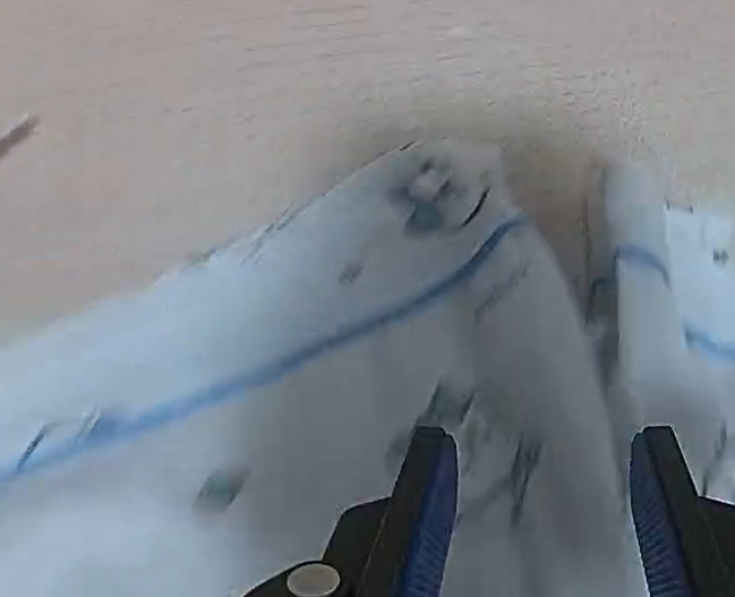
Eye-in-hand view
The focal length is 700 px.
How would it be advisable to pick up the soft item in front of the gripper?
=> Pinch a raised fold gently
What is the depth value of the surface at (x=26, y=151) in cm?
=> 18
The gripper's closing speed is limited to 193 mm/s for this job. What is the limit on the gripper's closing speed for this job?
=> 193 mm/s
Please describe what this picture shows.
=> A blurry close view shows white patterned fabric with a blue line lying on a light wood-like surface, with two dark gripper fingers reaching in from the bottom.
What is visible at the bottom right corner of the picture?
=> A gripper finger
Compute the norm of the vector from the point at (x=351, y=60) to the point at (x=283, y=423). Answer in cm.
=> 11
